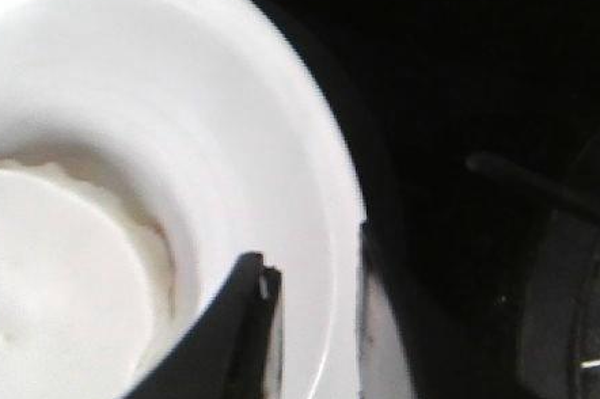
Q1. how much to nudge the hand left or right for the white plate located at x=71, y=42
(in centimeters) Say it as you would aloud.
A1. left by seven centimetres

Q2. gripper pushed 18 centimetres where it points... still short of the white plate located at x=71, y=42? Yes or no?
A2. no

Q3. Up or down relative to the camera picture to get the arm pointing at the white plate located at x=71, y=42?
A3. up

